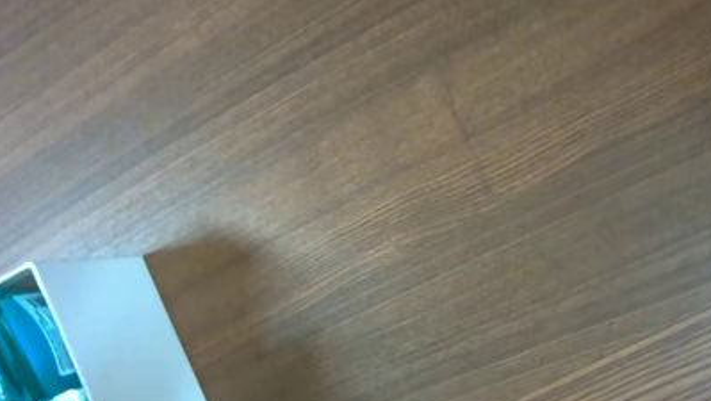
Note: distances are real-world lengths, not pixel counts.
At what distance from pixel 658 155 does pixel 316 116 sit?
0.751 feet

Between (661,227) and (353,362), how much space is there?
0.727 feet

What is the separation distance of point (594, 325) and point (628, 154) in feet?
0.37

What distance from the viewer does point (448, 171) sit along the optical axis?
38.5cm

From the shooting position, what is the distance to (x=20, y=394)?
31.8cm

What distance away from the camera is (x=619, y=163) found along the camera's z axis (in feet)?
1.17

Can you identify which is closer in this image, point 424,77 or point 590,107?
point 590,107

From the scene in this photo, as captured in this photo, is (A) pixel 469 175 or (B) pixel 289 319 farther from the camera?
(B) pixel 289 319

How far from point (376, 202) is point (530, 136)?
0.11 meters

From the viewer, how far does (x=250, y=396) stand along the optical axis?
0.41 metres

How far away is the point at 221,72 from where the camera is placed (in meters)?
0.44

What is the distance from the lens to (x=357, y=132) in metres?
0.41

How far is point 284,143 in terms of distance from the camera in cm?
41.9

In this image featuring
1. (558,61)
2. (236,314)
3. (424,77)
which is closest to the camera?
(558,61)

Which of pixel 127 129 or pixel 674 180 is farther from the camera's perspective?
pixel 127 129

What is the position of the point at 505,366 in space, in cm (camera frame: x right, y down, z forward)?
(9.9, 10.9, 36.7)

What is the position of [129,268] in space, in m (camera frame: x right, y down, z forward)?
(-0.157, 0.048, 0.421)

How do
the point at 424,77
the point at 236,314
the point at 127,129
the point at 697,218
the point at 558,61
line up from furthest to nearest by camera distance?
the point at 127,129 > the point at 236,314 > the point at 424,77 > the point at 558,61 > the point at 697,218

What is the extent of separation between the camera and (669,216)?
0.34 m

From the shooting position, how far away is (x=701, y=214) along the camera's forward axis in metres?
0.34

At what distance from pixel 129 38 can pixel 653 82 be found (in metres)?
0.38

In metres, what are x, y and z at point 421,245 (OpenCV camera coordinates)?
(0.045, 0.030, 0.387)

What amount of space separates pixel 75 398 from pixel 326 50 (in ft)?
0.89
